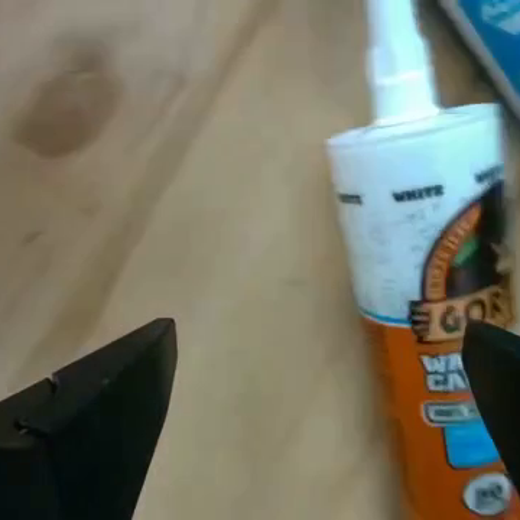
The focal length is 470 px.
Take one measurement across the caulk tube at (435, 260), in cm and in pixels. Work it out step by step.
Actual size ≈ 4.8 cm
Edges: (352, 266), (507, 255)
Apparent size = √((507 - 352)² + (266 - 255)²) = 155 px
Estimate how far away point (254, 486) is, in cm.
16.5
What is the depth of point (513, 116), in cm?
18.9
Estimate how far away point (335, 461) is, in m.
0.180
